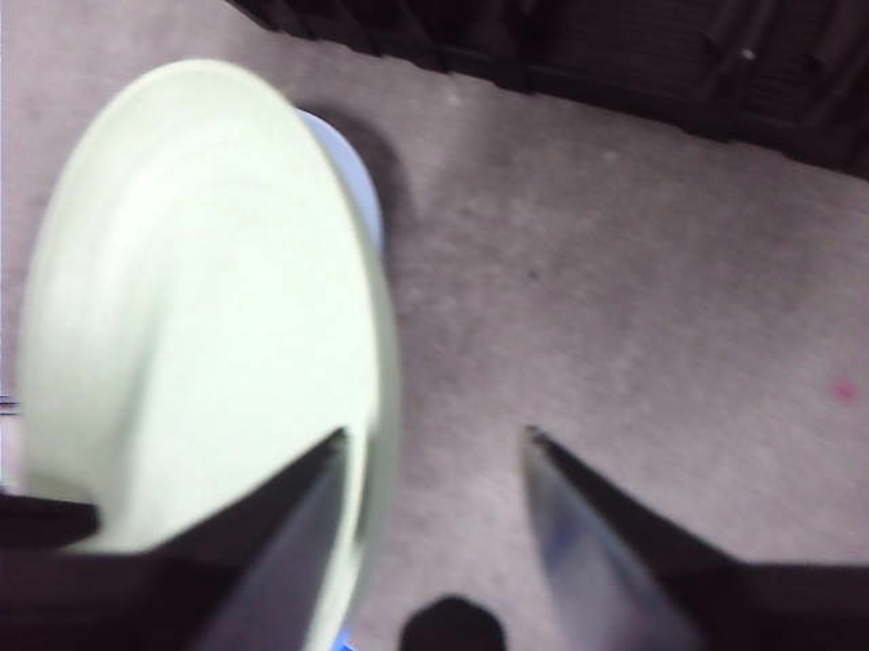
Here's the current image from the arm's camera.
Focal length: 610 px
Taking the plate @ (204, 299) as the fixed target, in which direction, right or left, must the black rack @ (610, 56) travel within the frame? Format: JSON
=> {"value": "left"}
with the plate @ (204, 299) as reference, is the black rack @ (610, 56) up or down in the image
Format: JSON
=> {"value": "up"}
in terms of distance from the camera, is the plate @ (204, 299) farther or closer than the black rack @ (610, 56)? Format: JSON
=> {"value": "closer"}
